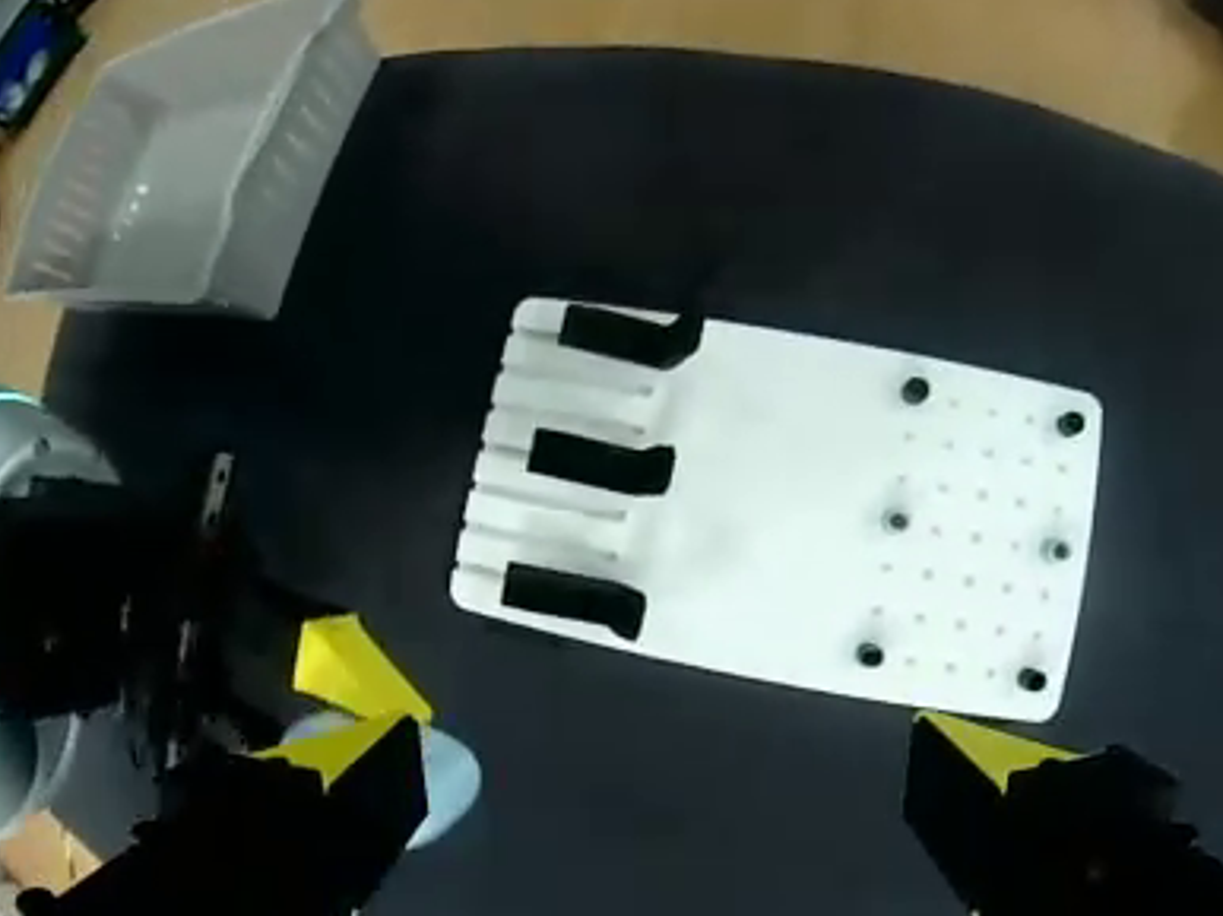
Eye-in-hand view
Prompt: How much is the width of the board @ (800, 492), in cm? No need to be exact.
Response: 16 cm.

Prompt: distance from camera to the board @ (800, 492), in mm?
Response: 298 mm.

